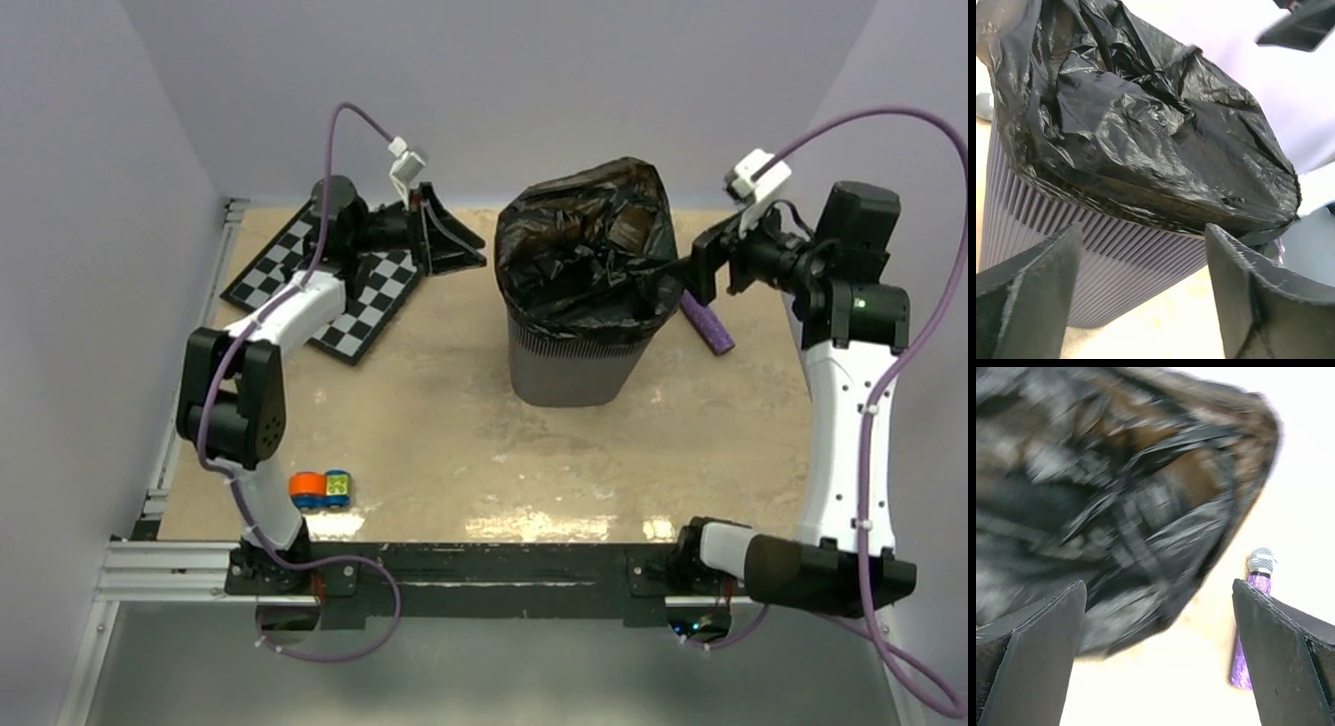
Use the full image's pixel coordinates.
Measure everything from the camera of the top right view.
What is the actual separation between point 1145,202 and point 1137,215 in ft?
0.037

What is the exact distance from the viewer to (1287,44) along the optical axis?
0.310m

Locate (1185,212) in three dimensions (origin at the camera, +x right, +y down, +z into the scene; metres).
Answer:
(0.019, 0.021, 0.186)

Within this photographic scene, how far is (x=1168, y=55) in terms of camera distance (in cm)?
31.7

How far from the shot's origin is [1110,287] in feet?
0.931

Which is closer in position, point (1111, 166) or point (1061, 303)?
point (1061, 303)

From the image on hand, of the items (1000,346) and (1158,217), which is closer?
(1000,346)

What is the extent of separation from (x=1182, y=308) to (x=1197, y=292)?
0.158 ft

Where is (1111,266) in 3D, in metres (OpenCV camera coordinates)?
(-0.038, 0.076, 0.254)

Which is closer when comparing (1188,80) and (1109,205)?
(1109,205)

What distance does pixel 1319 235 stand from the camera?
2.849 ft

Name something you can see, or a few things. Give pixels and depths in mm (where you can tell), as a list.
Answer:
- bag (1139,127)
- ribbed bin wall (1094,255): 240 mm

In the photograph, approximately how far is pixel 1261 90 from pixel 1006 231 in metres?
0.695

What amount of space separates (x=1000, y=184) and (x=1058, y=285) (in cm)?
12.1

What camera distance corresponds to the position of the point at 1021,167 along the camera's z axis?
6.34 inches

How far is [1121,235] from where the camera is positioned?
21.8 centimetres

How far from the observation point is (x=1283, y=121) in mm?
793

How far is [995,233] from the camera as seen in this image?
0.243m
